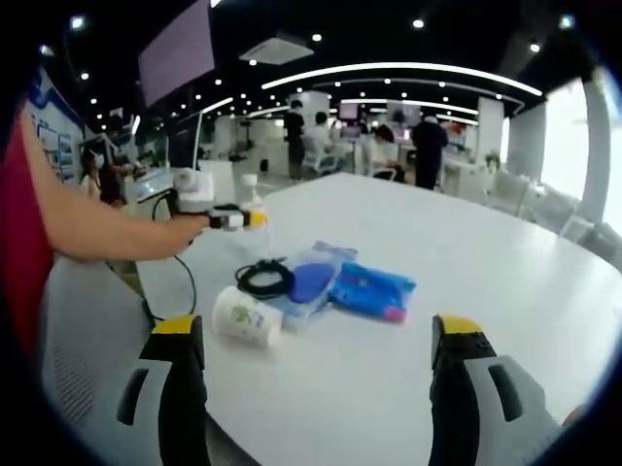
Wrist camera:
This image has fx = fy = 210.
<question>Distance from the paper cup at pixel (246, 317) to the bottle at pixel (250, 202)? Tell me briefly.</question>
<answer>Around 266 millimetres, point to point.</answer>
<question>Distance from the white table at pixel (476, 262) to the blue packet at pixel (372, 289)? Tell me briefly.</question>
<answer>Around 322 millimetres, point to point.</answer>
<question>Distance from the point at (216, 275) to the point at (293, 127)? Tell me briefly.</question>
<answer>Around 3598 millimetres, point to point.</answer>
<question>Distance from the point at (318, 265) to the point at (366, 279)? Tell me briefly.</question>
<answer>Around 109 millimetres, point to point.</answer>
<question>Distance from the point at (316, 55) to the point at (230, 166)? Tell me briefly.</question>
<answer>Around 3439 millimetres, point to point.</answer>
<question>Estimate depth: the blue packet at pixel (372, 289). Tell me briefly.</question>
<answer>I'd say 319 millimetres.</answer>
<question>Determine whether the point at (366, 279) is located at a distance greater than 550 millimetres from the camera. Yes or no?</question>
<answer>no</answer>
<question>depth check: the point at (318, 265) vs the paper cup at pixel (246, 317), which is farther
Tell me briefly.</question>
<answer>The point at (318, 265).</answer>
